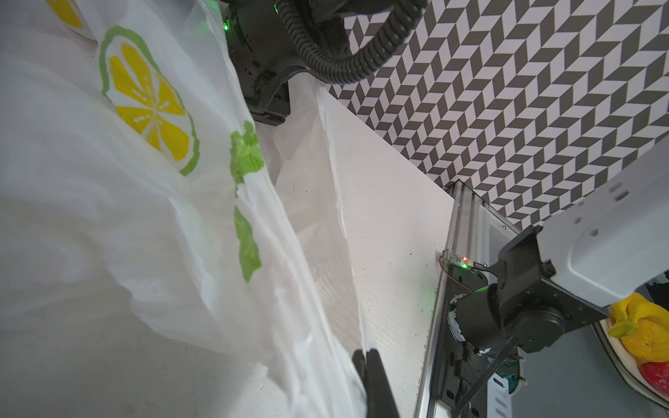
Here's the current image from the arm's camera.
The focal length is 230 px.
Question: For this image, determine the depth of the spot at (505, 25).
[1] 0.36 m
[2] 0.51 m
[3] 0.73 m
Answer: 1

Question: Find which of the spot at (579, 261) and the spot at (486, 328) lies farther from the camera.
[1] the spot at (579, 261)
[2] the spot at (486, 328)
Answer: 2

Question: Find the real distance, not the image one, between the spot at (505, 25) and the spot at (579, 261).
[1] 2.09 m
[2] 0.38 m
[3] 0.67 m
[4] 1.18 m
Answer: 2

